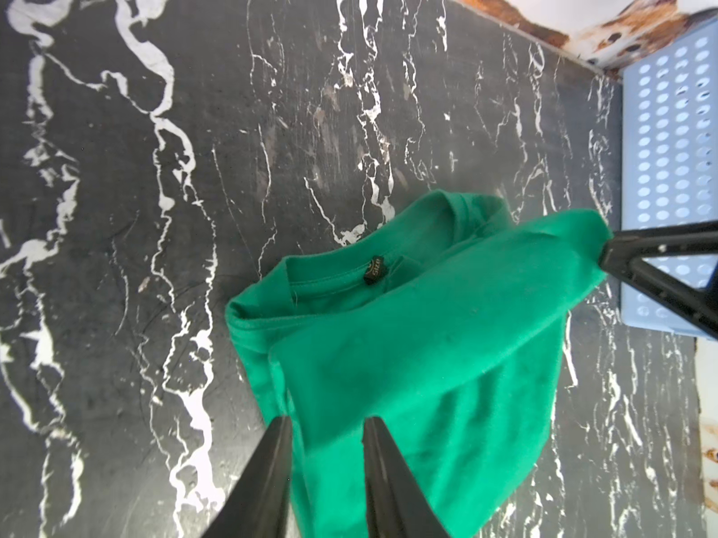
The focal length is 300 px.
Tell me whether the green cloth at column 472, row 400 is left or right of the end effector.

right

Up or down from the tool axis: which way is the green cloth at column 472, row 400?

down

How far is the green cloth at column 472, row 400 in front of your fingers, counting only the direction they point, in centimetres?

around 7.9 centimetres

